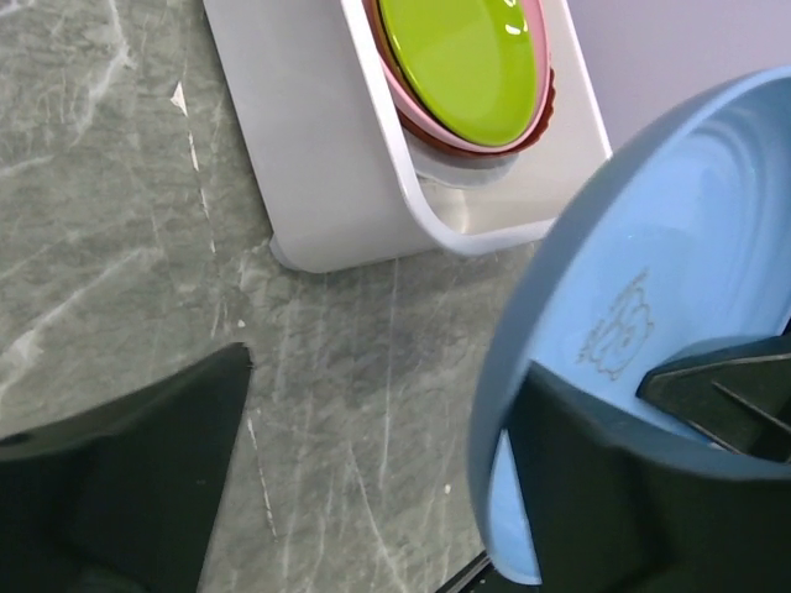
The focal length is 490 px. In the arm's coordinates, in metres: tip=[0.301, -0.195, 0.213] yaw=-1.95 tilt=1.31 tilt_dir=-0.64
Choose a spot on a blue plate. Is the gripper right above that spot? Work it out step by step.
Blue plate: pixel (665, 262)
Where the gripper would land: (374, 357)
Error right in the picture ≈ 0.099 m
Error up in the picture ≈ 0.044 m
Picture right, in the arm's axes = (cos(yaw), sin(yaw)) = (cos(-1.95), sin(-1.95)) = (-0.370, -0.929)
Picture up, in the arm's axes = (-sin(yaw), cos(yaw)) = (0.929, -0.370)
Move = error right × picture right + error up × picture up = 0.099 × (-0.370, -0.929) + 0.044 × (0.929, -0.370) = (0.004, -0.108) m
Target = tip + move = (0.301, -0.195) + (0.004, -0.108) = (0.305, -0.303) m
Distance to move = √(0.004² + (-0.108)²) = 0.108 m
Lined up (within 0.02 m)? 0.108 ≥ 0.02, so no
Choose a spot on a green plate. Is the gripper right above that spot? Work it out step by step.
Green plate: pixel (465, 56)
Where the gripper would land: (374, 357)
Error right in the picture ≈ 0.111 m
Error up in the picture ≈ 0.229 m
Picture right, in the arm's axes = (cos(yaw), sin(yaw)) = (cos(-1.95), sin(-1.95)) = (-0.370, -0.929)
Picture up, in the arm's axes = (-sin(yaw), cos(yaw)) = (0.929, -0.370)
Move = error right × picture right + error up × picture up = 0.111 × (-0.370, -0.929) + 0.229 × (0.929, -0.370) = (0.172, -0.188) m
Target = tip + move = (0.301, -0.195) + (0.172, -0.188) = (0.473, -0.383) m
Distance to move = √(0.172² + (-0.188)²) = 0.255 m
Lined up (within 0.02 m)? 0.255 ≥ 0.02, so no
